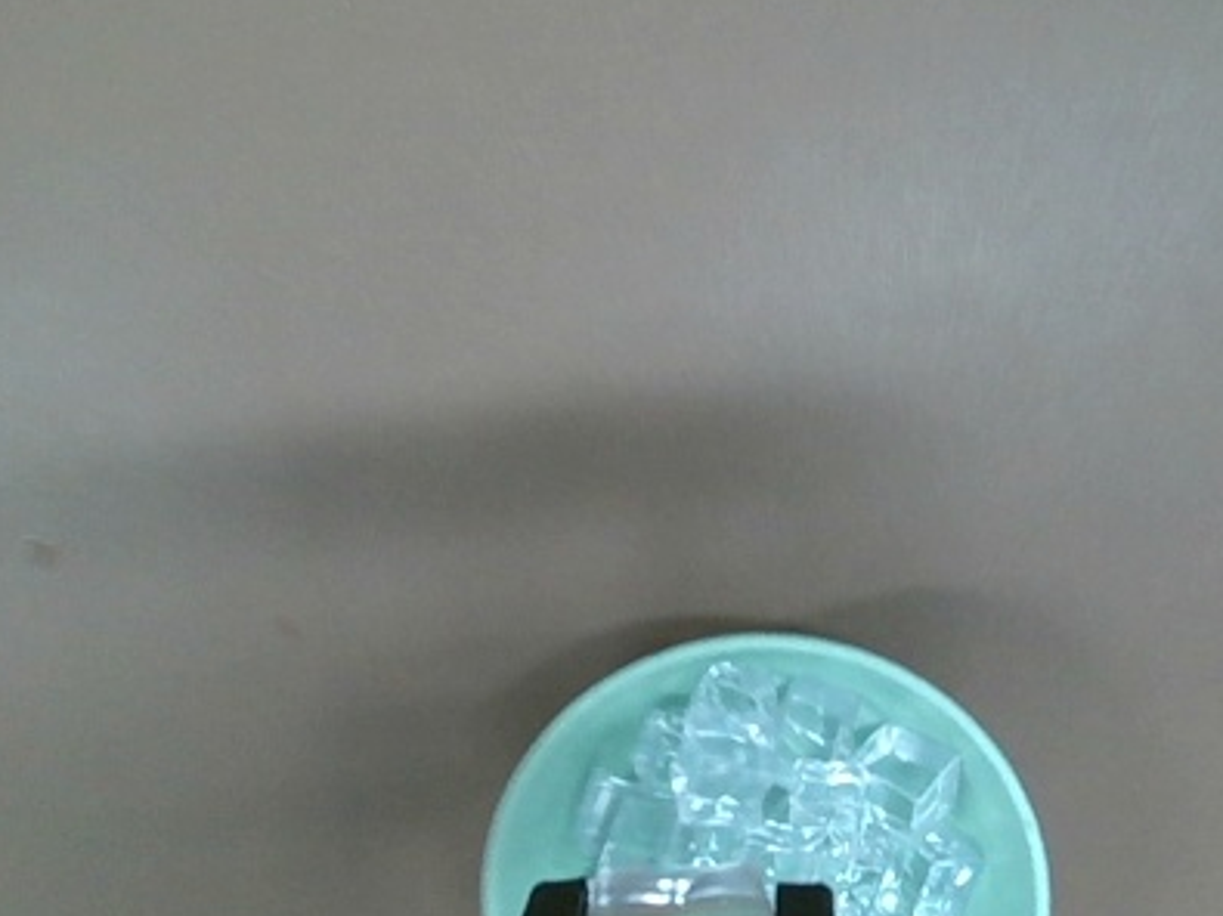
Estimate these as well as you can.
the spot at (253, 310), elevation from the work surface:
0.0 in
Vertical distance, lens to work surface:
12.7 in
